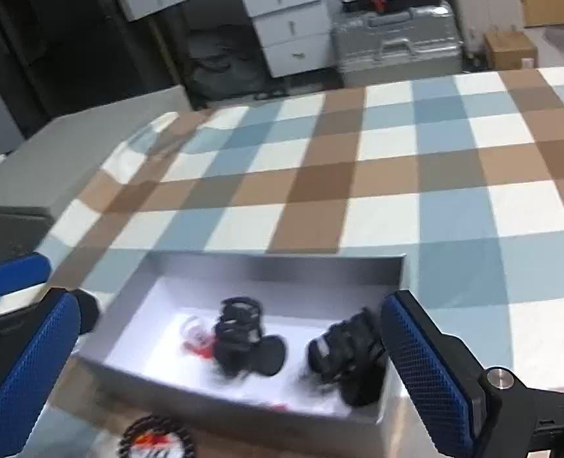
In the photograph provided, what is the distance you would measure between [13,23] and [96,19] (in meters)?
0.79

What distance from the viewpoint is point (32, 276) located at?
19.6cm

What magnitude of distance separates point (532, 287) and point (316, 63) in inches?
63.69

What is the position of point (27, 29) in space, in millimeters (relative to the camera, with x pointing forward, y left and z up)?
(1873, 1545, 1202)

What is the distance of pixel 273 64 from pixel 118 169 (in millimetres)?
1369

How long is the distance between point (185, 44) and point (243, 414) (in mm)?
2148

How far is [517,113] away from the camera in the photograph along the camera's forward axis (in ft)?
1.26

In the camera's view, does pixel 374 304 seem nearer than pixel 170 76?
Yes

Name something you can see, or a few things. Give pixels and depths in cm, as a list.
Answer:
- grey open box [274,263]: 24.3 cm
- tag [157,445]: 21.5 cm

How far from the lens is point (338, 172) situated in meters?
0.40

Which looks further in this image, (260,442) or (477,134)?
(477,134)

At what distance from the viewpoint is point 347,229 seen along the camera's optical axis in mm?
335

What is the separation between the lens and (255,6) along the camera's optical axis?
1.52 meters

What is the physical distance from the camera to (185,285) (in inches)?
11.43

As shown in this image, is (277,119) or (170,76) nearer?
(277,119)

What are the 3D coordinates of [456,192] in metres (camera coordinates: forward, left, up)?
(0.326, -0.152, 0.028)

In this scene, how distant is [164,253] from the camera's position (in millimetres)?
274

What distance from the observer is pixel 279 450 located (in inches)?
8.06
